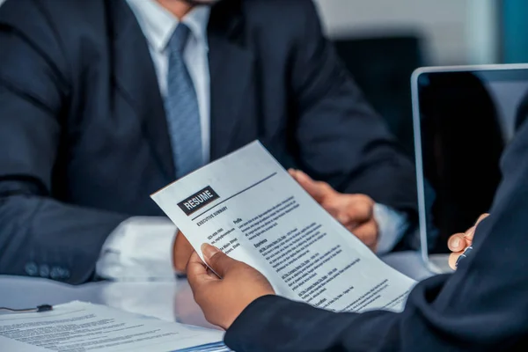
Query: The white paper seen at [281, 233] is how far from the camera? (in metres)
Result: 1.146 metres
